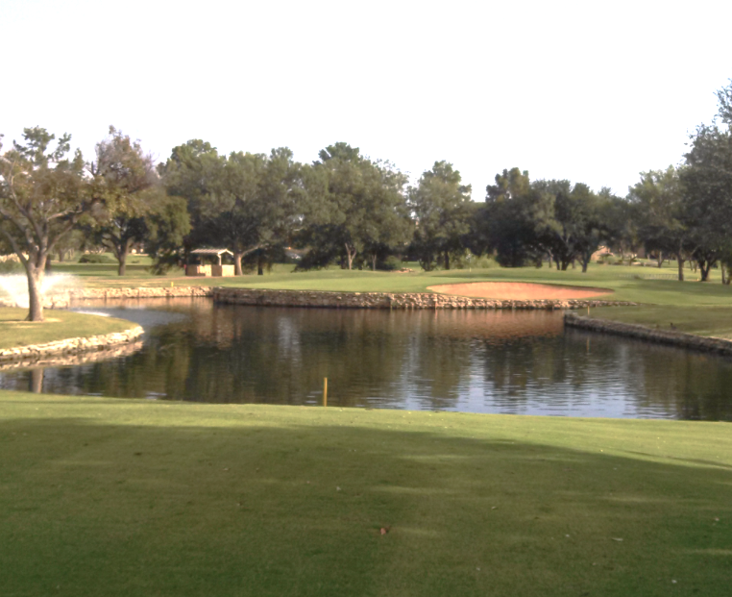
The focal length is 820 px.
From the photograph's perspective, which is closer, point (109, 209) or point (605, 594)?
point (605, 594)

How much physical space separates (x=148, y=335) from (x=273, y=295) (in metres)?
24.0

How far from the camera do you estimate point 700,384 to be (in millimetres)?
26440

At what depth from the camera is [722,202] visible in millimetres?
35448

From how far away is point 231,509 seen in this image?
6738mm

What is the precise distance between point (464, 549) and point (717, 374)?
25347 millimetres

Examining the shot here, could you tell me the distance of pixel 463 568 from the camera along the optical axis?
222 inches

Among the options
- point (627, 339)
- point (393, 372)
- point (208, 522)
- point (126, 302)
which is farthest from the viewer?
point (126, 302)

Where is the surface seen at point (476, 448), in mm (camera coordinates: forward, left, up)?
(9713, -1310, -1772)

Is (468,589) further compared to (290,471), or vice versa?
(290,471)

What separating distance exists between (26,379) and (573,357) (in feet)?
67.6

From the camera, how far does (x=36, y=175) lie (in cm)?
3039

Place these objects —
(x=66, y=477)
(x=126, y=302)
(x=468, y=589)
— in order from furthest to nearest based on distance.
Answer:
(x=126, y=302)
(x=66, y=477)
(x=468, y=589)

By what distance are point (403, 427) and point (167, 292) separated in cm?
5533

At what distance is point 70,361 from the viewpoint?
27.8 meters

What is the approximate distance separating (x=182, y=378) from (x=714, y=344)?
22.7m

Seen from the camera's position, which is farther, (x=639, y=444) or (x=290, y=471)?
(x=639, y=444)

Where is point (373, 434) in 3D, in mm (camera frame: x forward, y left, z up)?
(10682, -92, -1768)

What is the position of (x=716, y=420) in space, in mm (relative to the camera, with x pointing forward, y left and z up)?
(20419, -8639, -3010)

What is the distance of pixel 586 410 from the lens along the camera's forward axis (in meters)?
21.4

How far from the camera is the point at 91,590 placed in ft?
17.0

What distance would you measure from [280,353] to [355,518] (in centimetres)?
2631

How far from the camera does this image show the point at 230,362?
97.4 feet
